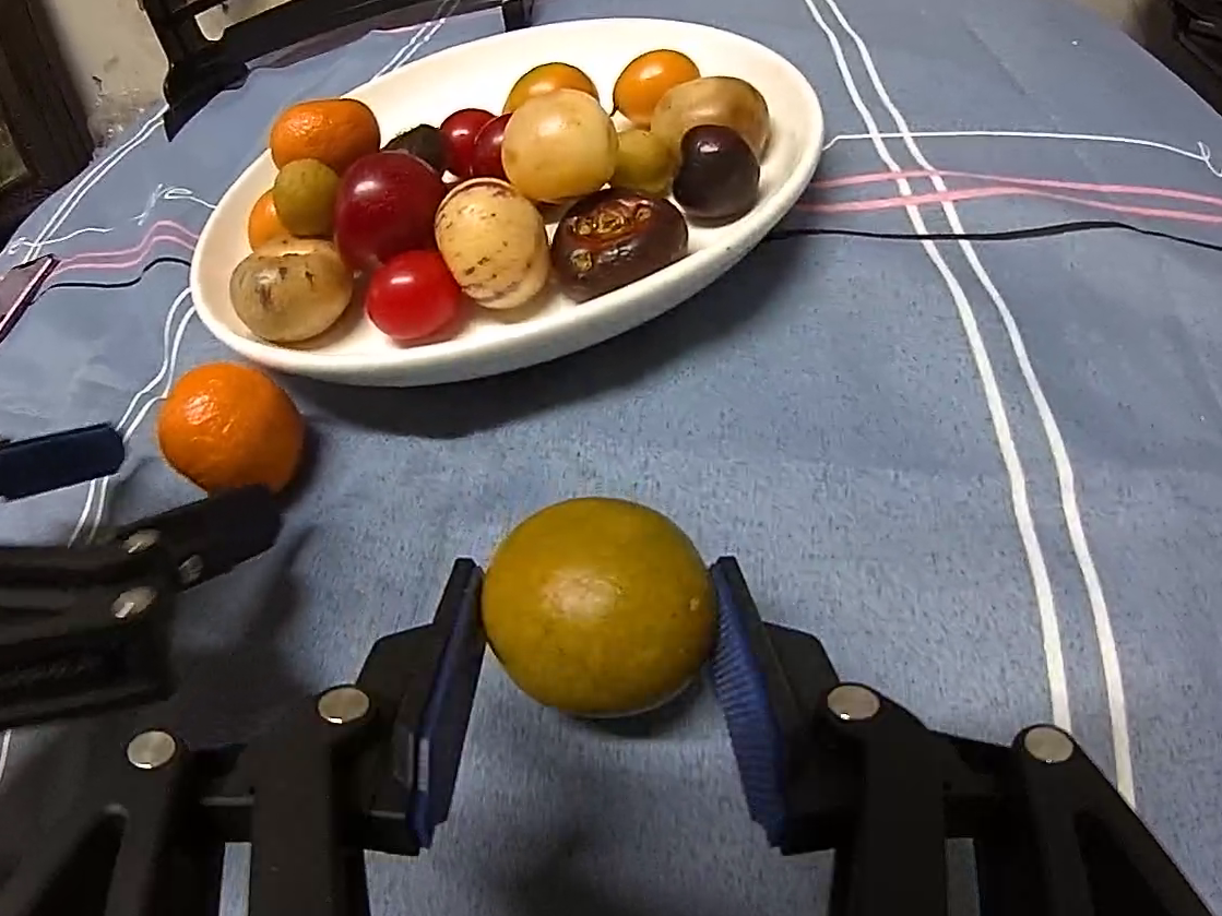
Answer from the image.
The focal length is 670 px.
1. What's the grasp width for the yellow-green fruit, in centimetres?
3.9 centimetres
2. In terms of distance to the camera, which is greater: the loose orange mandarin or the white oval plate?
the white oval plate
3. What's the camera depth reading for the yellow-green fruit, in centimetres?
9.9 centimetres
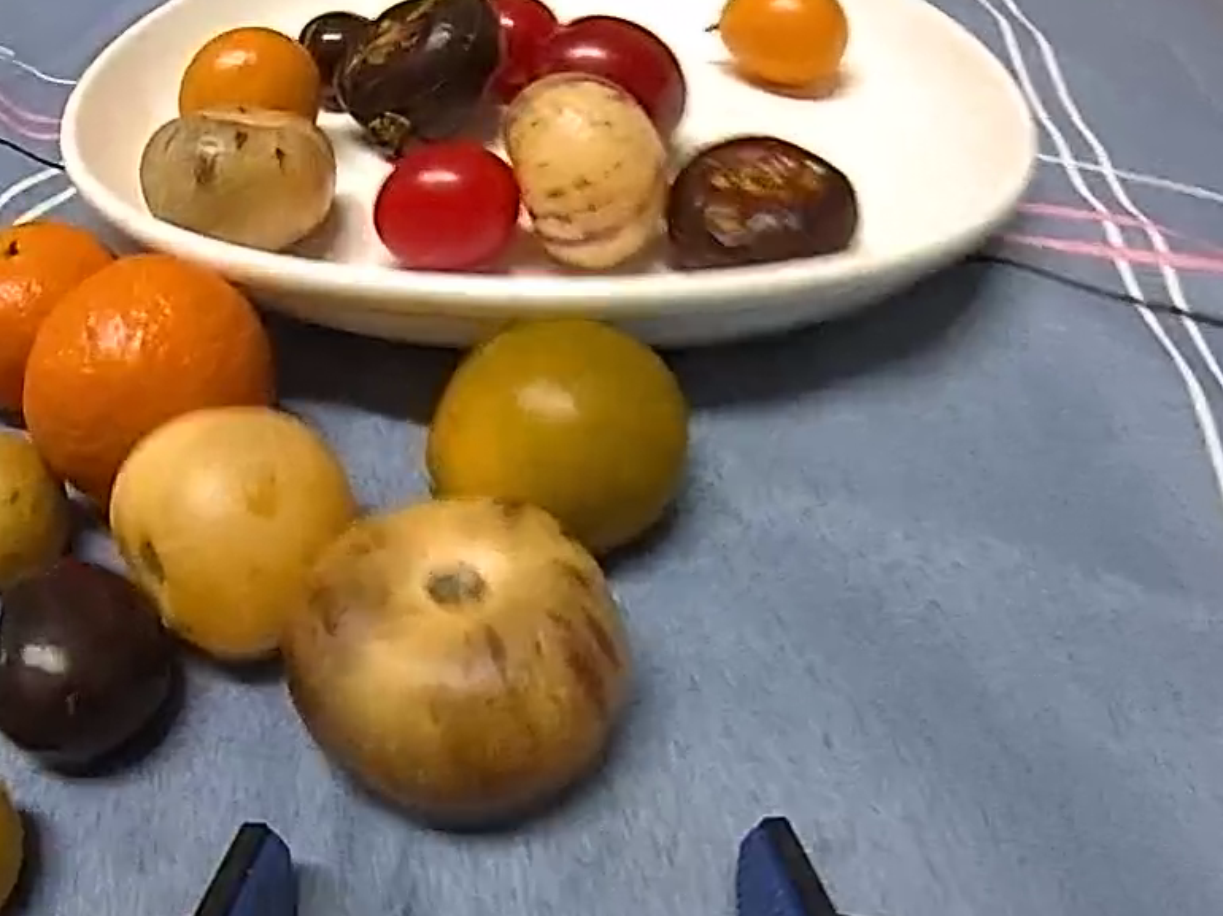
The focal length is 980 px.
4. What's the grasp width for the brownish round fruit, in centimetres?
4.4 centimetres
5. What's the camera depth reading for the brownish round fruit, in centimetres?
11.7 centimetres
